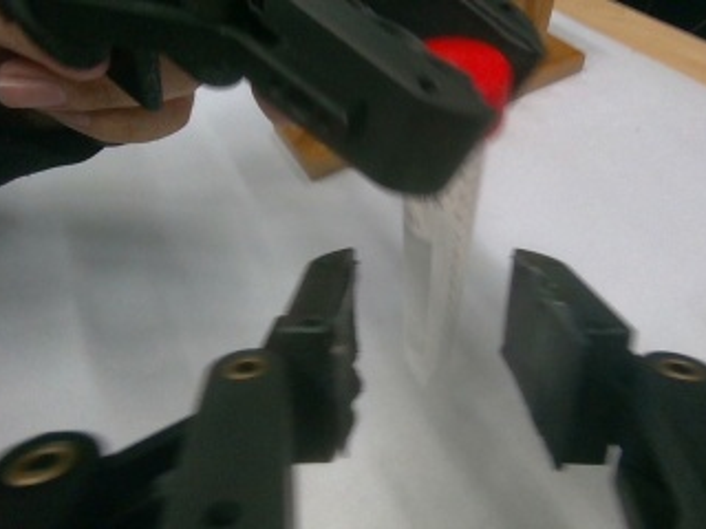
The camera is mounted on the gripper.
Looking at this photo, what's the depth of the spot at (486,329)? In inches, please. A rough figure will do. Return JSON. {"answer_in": 9}
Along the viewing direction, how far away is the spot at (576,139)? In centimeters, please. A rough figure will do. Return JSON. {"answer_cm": 32}
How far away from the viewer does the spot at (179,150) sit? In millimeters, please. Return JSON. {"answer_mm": 355}
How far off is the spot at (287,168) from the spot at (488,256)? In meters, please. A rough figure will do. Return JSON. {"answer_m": 0.15}
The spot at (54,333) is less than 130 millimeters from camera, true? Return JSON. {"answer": false}
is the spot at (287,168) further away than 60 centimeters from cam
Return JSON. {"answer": false}
